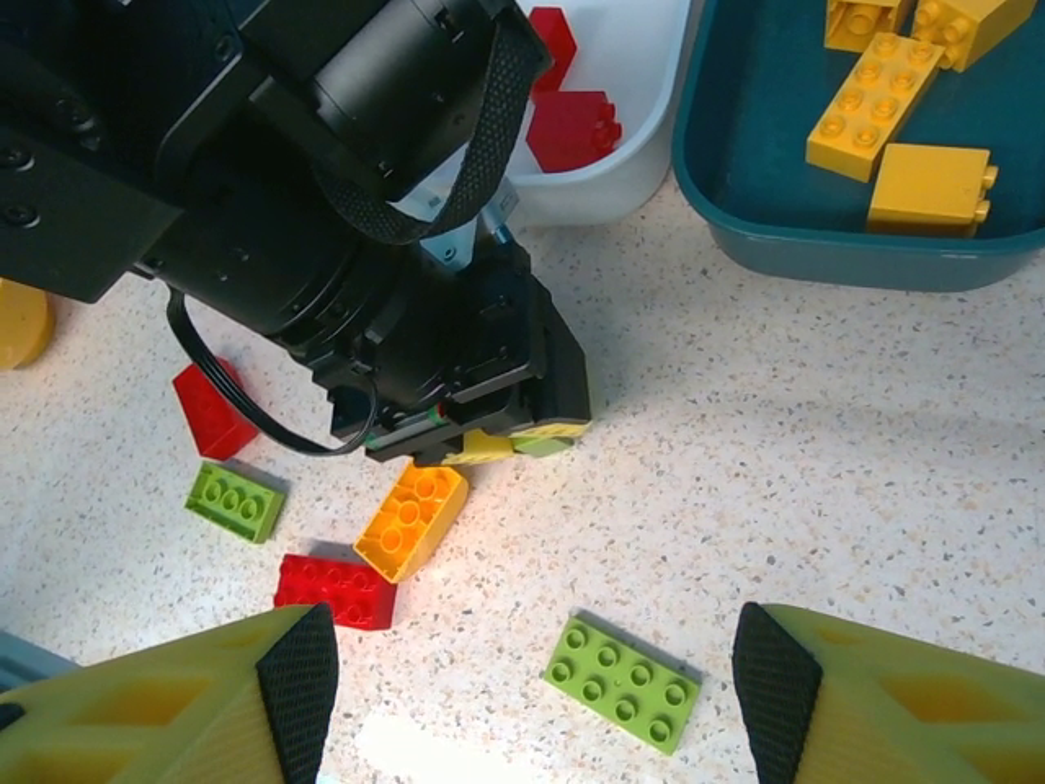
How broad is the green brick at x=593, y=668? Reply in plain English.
Around 3.1 cm, I'd say.

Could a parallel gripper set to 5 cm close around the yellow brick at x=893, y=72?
yep

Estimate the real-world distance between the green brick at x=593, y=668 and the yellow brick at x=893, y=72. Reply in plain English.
~30.7 cm

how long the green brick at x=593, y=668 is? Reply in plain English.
6.3 cm or so.

